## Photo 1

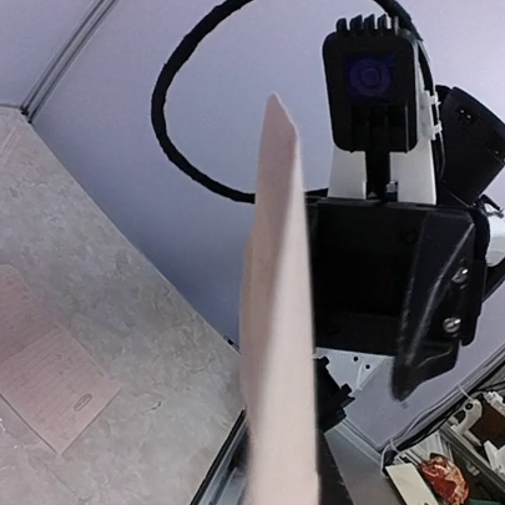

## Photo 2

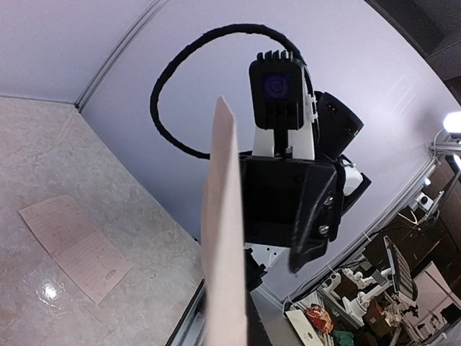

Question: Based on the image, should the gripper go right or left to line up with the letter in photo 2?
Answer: Left.

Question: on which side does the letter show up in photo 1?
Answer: Left.

